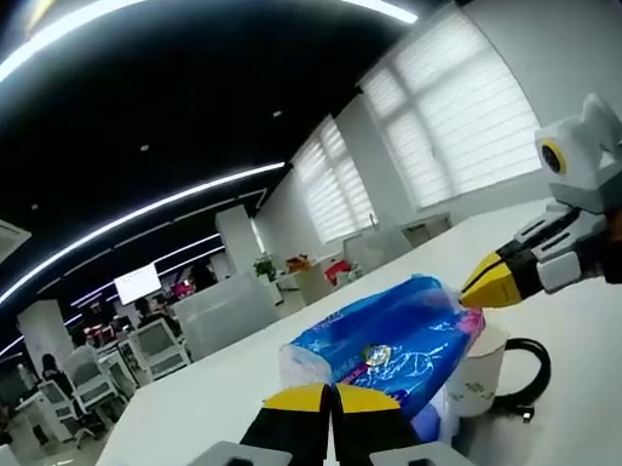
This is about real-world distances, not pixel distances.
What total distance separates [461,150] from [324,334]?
254.7cm

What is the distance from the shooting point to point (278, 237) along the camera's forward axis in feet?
19.915

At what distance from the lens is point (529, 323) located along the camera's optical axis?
0.272 m

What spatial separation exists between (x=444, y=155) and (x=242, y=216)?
4561 millimetres

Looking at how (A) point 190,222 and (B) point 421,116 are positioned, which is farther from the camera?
(A) point 190,222

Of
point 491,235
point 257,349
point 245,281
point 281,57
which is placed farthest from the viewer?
point 281,57

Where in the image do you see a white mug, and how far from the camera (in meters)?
(484, 377), 0.158 meters

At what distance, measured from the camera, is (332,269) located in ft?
9.725

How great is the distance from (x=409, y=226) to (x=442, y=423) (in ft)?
7.216

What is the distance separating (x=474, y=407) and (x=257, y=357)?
0.617 meters

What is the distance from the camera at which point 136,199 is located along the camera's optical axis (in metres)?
3.248

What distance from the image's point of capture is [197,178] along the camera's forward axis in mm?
3831

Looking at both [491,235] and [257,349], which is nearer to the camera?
[257,349]

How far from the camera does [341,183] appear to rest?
12.328 ft

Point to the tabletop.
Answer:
(614,368)

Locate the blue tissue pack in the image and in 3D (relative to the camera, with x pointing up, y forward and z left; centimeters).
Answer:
(380, 347), at (-6.4, 13.0, -3.8)

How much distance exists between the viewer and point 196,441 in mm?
313

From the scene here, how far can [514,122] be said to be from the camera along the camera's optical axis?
4.955ft

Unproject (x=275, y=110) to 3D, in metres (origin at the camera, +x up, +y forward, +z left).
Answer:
(1.627, 3.118, 0.500)

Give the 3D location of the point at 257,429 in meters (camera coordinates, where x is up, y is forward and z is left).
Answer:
(-0.061, 0.063, 0.019)
